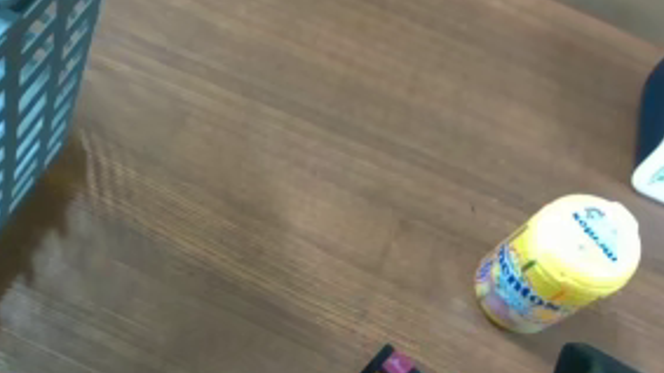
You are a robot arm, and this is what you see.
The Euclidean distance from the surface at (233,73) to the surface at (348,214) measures 0.137 meters.
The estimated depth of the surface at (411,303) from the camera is 0.525 meters.
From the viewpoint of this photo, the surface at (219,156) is 0.535 meters away.
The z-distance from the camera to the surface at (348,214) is 0.544 meters.
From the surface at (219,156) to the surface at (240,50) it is 0.101 meters.
